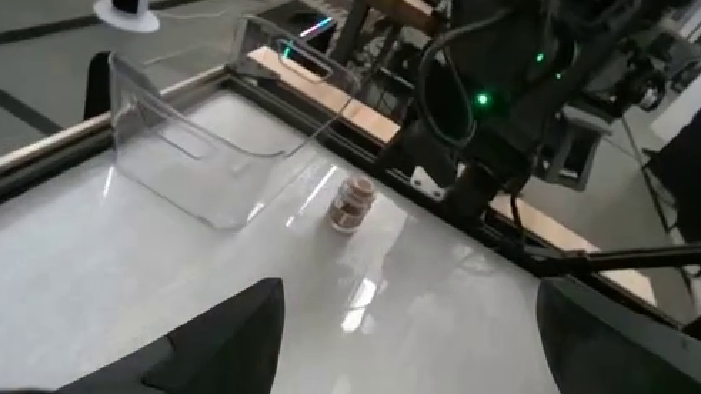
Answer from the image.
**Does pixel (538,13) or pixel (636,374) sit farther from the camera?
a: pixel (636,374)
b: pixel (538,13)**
b

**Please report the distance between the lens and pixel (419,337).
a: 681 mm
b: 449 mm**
b

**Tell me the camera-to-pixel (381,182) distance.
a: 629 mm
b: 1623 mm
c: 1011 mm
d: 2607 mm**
a

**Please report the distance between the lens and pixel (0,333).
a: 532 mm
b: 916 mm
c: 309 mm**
c

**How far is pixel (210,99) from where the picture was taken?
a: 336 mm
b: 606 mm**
b

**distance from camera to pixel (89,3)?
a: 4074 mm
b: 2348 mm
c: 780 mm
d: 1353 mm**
b

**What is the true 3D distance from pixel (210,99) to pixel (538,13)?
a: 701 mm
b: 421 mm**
b

